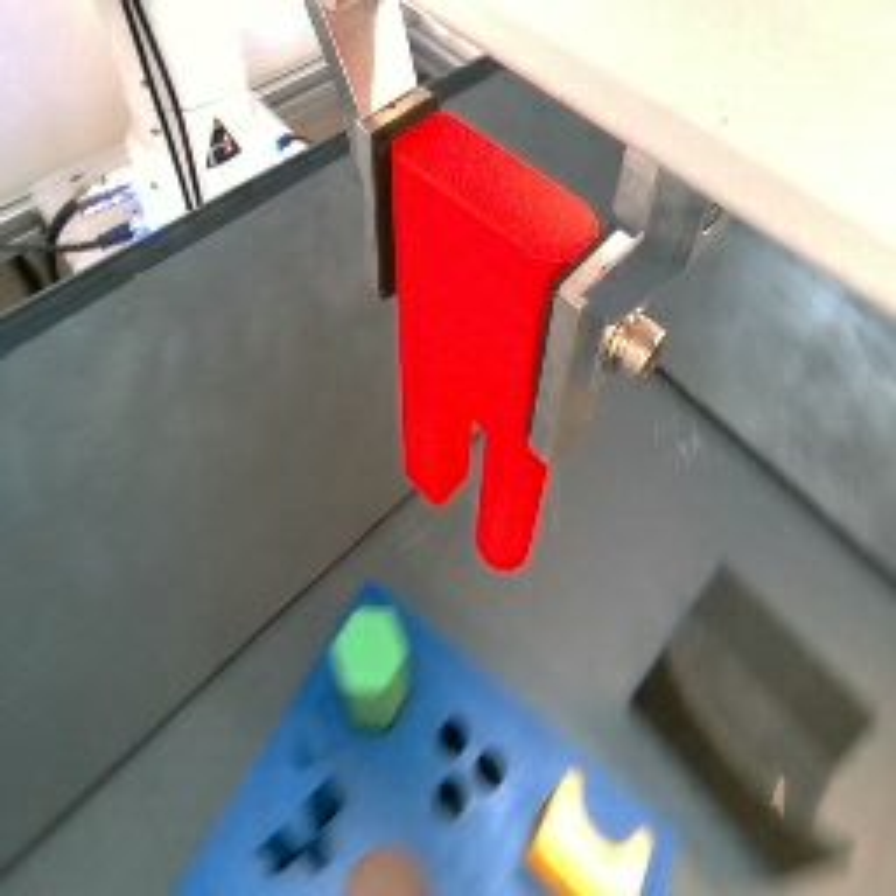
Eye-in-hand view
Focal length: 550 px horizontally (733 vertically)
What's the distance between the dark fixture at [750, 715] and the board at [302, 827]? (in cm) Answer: 31.4 cm
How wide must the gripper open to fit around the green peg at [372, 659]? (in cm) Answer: 4.2 cm
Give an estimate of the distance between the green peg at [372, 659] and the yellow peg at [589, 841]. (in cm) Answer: 13.1 cm
